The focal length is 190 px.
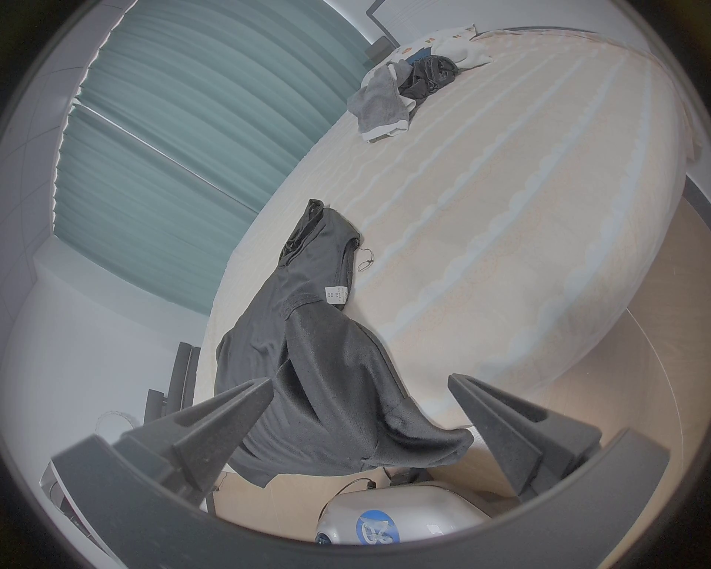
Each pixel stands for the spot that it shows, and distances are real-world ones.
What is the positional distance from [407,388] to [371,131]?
497 millimetres

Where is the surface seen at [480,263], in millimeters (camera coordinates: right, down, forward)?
(101, -17, 137)

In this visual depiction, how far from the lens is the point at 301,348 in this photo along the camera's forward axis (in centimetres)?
15.8

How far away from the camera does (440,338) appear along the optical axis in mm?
138

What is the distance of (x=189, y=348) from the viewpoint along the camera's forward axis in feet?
5.762

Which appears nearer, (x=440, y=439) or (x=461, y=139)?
(x=440, y=439)

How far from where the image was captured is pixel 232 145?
44.80 inches

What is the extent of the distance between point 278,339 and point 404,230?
248 mm

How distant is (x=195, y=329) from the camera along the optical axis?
6.479 feet

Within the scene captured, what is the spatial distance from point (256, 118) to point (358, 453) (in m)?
1.838

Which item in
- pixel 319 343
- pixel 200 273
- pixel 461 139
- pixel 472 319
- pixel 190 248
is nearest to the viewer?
pixel 472 319

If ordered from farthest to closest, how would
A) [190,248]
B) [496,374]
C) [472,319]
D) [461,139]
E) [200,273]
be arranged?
[200,273], [190,248], [461,139], [472,319], [496,374]

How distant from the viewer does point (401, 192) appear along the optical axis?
243mm

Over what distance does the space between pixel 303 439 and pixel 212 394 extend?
50.7 cm

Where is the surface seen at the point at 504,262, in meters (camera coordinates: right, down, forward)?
(0.114, -0.017, 0.123)

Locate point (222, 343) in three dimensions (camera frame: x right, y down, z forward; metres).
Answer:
(-0.399, 0.175, 0.494)

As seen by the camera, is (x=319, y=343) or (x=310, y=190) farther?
(x=310, y=190)

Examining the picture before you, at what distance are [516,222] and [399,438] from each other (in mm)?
195

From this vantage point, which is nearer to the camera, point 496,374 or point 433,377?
point 496,374

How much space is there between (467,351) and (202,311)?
296.9cm

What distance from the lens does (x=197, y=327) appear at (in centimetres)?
201.1

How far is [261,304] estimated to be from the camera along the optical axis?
0.401 metres

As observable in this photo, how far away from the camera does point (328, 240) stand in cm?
31.9
